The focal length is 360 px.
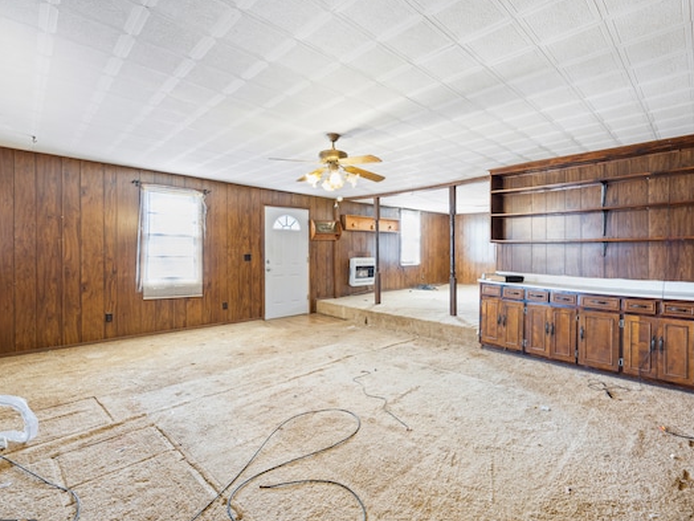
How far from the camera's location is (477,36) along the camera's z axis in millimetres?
1983

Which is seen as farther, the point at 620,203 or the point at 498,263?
the point at 498,263

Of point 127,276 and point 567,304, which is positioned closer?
point 567,304

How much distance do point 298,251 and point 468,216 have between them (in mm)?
5566

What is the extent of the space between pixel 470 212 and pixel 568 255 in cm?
596

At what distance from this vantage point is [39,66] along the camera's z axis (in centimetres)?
258

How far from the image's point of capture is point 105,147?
452cm

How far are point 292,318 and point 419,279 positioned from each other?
4432 mm

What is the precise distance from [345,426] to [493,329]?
266 centimetres

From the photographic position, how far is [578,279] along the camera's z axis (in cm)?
432

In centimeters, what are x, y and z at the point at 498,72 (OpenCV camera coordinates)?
(104, -128, 236)

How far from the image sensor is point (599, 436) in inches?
93.4

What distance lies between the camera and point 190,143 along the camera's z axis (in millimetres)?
4226

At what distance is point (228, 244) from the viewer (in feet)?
21.1

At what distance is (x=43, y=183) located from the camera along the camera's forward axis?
4.87 metres

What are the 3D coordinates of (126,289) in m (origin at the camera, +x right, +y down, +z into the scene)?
(-3.18, 0.43, 5.49)

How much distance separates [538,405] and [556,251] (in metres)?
2.39

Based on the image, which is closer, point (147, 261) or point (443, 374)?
point (443, 374)

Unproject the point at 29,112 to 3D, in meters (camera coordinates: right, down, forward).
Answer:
(-2.78, -1.31, 3.43)

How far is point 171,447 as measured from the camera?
250 centimetres

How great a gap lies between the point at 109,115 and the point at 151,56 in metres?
1.40

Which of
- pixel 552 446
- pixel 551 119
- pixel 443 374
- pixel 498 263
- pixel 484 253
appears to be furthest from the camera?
pixel 484 253

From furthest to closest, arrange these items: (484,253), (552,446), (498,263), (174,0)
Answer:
1. (484,253)
2. (498,263)
3. (552,446)
4. (174,0)
